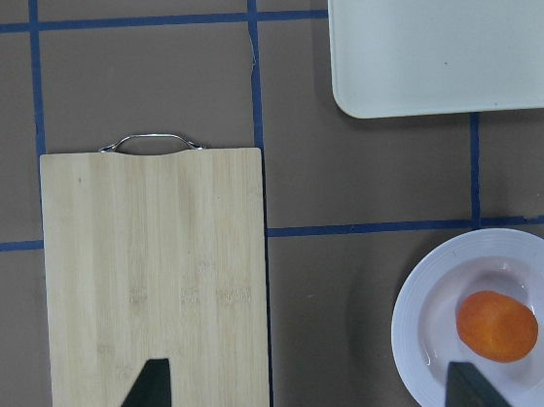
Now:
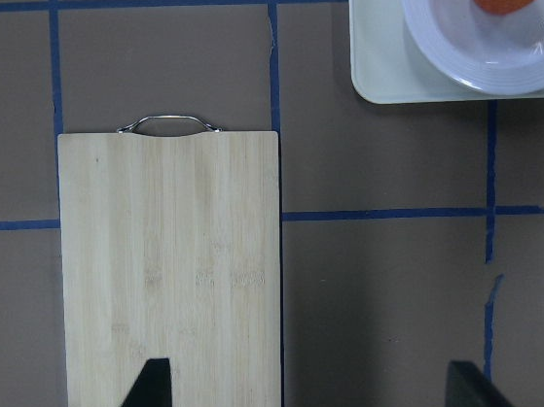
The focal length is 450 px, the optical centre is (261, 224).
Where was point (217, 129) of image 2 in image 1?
[200, 147]
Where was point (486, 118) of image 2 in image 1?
[468, 130]
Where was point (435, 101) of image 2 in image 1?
[417, 115]
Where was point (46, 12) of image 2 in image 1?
[27, 33]
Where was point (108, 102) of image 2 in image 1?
[90, 122]
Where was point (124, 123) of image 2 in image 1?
[106, 143]
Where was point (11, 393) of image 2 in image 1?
out of view
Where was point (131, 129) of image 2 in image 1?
[114, 149]
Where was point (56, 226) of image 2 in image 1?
[40, 247]
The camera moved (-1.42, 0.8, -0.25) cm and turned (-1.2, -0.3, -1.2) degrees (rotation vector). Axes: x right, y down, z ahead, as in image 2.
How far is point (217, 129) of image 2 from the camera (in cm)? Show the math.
In image 1: (200, 147)
Lens distortion: small
With the camera's turn undone = (200, 147) rotated by (1.2, 0.3, 1.2) degrees = (204, 136)
Parallax in x = 204 - 217 = -13 px
Pixels from centre = 204 - 261 = -57 px
Depth = (focal length * move right - pixels from centre * move ahead) / parallax = (450 * (-1.42) - (-57) * (-0.25)) / (-13) = (-639 - 14.25) / (-13) = -653.25 / (-13) = 50.2 cm
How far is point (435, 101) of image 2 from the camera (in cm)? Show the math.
In image 1: (417, 115)
Lens distortion: small
With the camera's turn undone = (417, 115) rotated by (1.2, 0.3, 1.2) degrees = (423, 108)
Parallax in x = 423 - 435 = -12 px
Pixels from centre = 423 - 261 = 162 px
Depth = (focal length * move right - pixels from centre * move ahead) / parallax = (450 * (-1.42) - 162 * (-0.25)) / (-12) = (-639 - (-40.5)) / (-12) = -598.5 / (-12) = 49.9 cm
